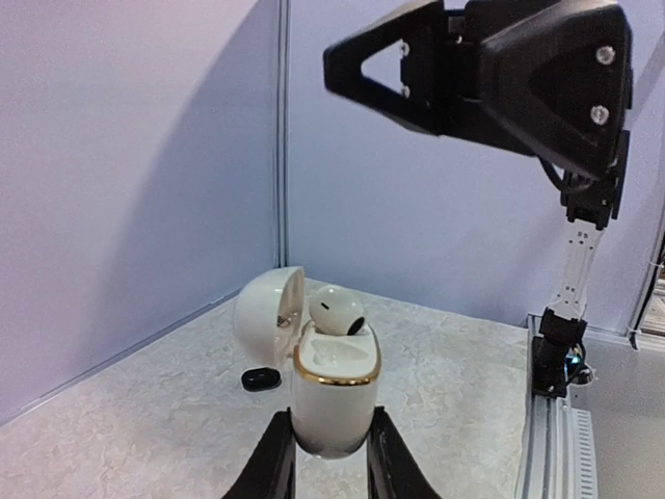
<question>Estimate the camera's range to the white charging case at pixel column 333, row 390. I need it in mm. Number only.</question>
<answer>75</answer>
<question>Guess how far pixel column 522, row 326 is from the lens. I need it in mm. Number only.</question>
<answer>805</answer>
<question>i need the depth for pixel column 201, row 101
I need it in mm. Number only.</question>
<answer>715</answer>
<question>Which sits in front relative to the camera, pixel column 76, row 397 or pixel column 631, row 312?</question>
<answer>pixel column 76, row 397</answer>
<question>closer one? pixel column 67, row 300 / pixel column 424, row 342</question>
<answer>pixel column 67, row 300</answer>
